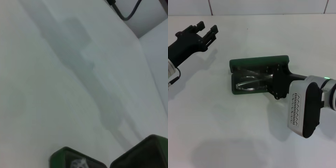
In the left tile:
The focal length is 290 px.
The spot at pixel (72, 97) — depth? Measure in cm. 32.2
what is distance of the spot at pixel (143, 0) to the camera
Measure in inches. 26.1
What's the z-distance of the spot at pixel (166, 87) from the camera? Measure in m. 0.595
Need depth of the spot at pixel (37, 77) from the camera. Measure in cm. 29.1
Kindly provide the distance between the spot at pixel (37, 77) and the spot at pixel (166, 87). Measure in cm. 37.1
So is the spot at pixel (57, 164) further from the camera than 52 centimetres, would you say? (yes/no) No.
